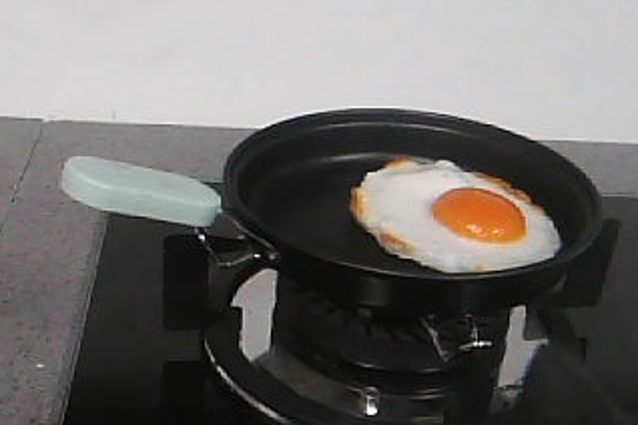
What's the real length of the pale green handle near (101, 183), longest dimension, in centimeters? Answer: ~6.2 cm
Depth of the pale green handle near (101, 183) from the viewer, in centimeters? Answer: ~36.2 cm
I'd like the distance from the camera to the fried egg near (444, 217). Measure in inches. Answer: ~17.0 in
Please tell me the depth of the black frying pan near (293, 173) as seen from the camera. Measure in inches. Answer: ~19.4 in
